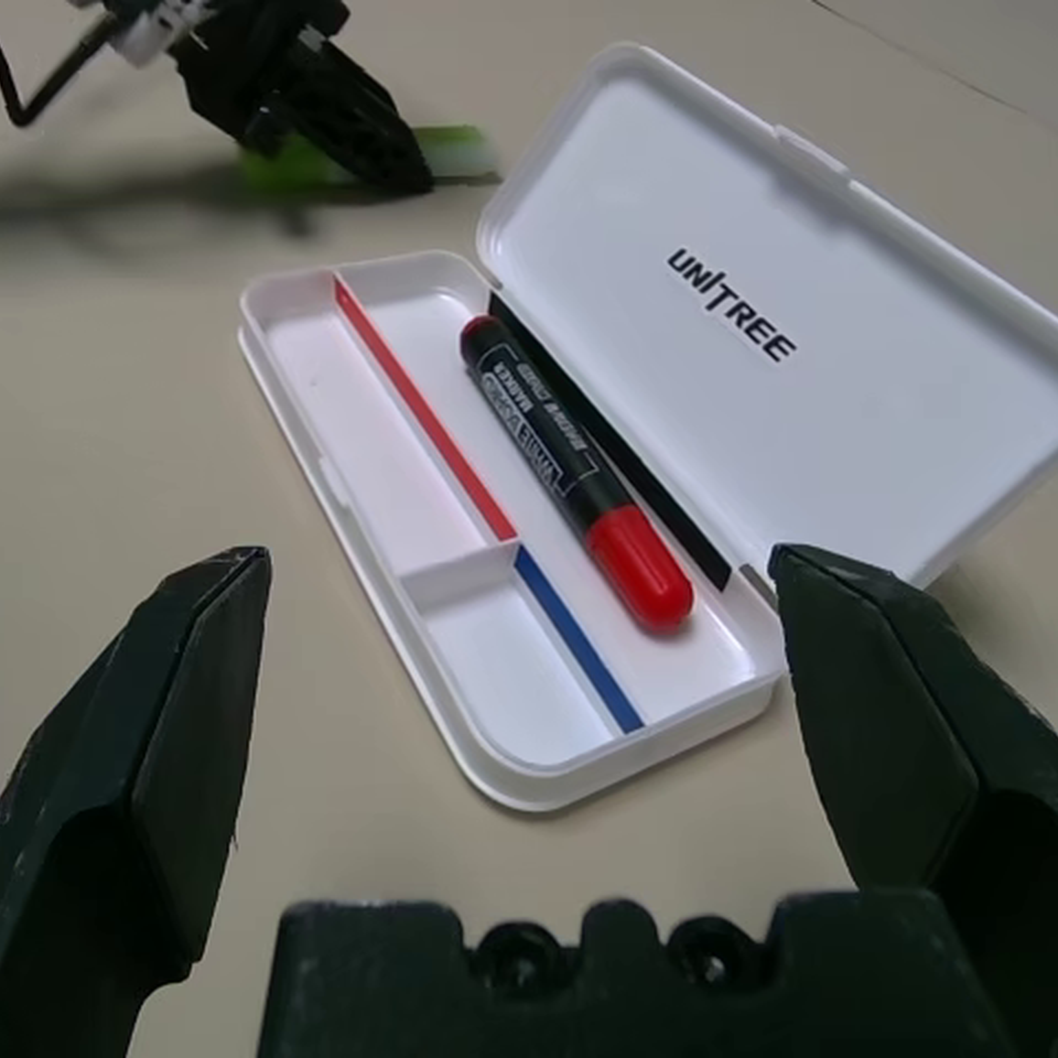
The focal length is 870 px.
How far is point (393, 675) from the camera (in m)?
0.206
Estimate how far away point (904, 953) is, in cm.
5.9
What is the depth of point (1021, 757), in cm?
7.7
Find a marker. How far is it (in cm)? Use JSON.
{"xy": [591, 497], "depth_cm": 23.4}
